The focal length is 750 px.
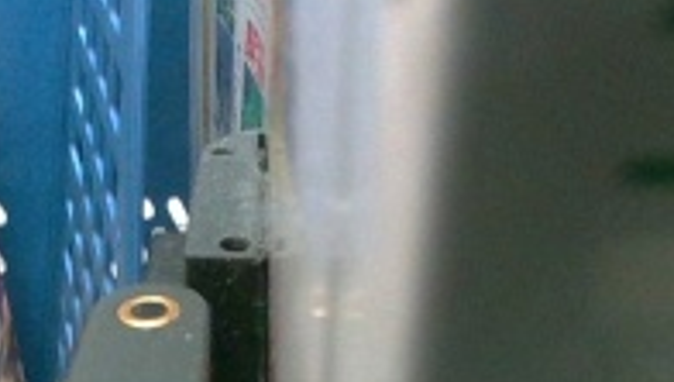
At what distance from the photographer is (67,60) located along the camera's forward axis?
212 millimetres

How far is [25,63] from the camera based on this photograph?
0.21 metres

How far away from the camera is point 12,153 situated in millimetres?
221

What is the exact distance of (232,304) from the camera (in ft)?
0.29

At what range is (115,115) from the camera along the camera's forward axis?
15.3cm

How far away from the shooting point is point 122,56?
14.2 cm
